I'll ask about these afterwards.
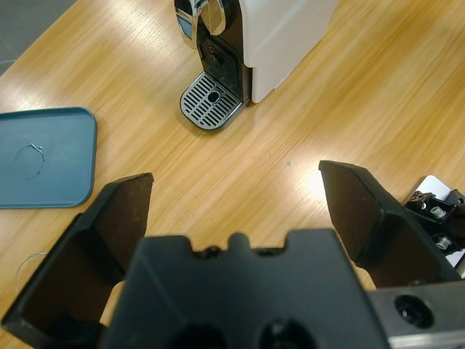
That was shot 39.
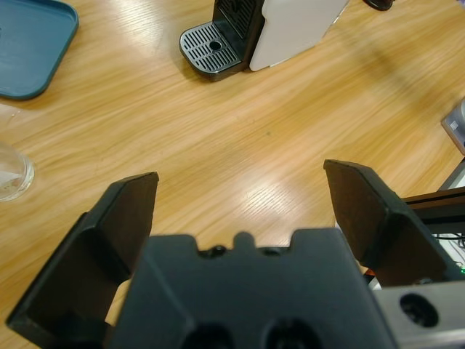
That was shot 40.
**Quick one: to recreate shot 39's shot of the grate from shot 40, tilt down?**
no

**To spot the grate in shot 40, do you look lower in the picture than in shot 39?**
no

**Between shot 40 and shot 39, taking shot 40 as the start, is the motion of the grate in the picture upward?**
no

